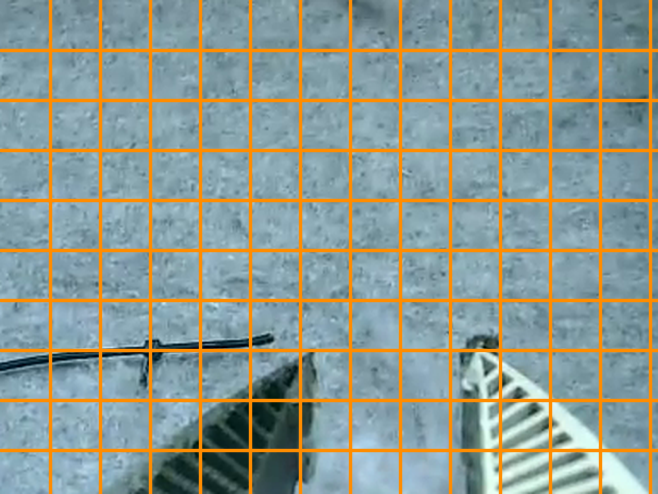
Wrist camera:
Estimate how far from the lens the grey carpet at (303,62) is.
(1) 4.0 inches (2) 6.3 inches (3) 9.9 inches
3
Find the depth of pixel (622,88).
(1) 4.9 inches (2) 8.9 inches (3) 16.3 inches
2
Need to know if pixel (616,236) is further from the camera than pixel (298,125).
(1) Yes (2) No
2
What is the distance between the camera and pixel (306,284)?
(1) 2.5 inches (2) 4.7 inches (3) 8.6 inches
3
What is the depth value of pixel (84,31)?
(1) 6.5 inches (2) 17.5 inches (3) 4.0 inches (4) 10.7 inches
4
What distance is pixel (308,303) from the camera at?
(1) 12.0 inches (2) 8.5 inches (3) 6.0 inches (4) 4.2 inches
2
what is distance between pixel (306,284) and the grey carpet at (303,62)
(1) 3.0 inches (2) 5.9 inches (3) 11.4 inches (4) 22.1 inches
1
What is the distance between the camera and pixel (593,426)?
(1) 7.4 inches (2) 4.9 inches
1
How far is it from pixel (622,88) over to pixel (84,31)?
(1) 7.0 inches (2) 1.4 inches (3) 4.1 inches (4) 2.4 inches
1
